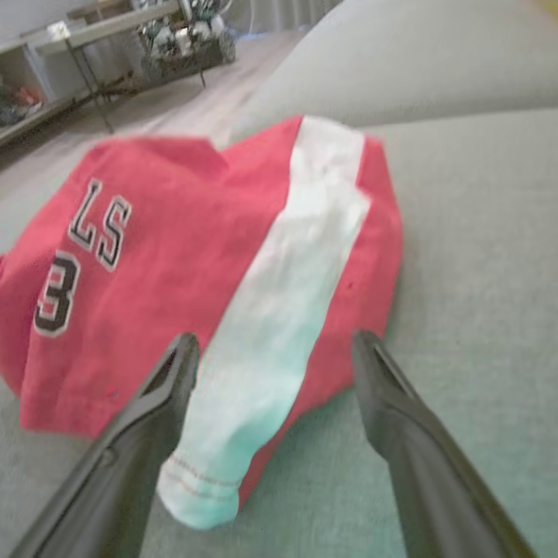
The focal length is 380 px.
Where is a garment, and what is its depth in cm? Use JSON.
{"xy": [231, 245], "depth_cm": 15.3}
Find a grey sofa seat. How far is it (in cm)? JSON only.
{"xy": [400, 60], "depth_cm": 56.4}
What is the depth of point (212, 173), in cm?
19.3
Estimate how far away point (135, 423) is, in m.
0.079
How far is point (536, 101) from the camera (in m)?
0.464
